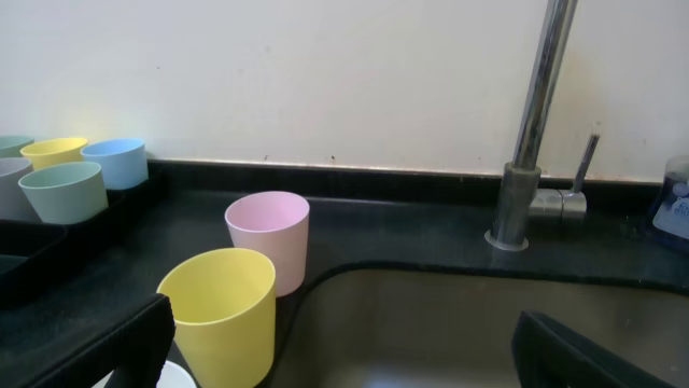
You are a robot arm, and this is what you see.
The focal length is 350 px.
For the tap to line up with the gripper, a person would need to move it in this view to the left.
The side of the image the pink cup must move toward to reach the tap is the right.
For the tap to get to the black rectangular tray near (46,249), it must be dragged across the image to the left.
